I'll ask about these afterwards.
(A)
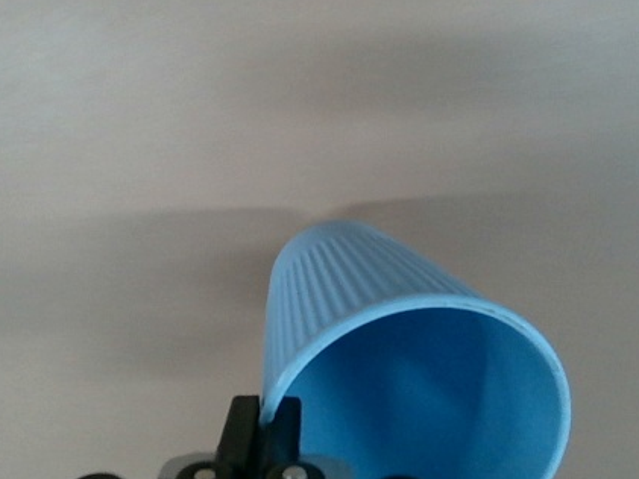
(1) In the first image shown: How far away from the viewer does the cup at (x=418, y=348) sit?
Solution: 24 cm
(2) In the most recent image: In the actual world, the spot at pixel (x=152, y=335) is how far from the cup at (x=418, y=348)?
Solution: 13 cm
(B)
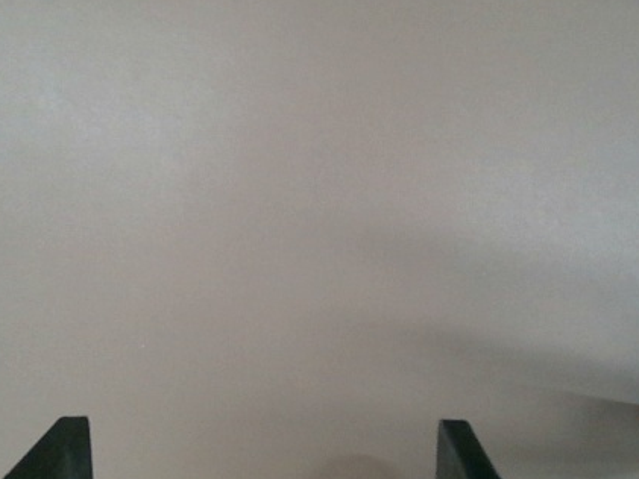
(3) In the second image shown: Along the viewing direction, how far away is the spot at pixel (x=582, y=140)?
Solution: 58 cm
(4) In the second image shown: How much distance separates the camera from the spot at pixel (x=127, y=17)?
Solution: 53 cm
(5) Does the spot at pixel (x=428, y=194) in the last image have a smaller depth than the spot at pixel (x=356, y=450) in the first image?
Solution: No
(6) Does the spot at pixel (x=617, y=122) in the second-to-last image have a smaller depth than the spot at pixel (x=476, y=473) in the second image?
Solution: No
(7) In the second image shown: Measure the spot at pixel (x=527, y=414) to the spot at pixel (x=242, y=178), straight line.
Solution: 37 cm
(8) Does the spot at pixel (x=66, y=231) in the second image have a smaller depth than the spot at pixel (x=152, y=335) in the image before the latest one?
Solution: No
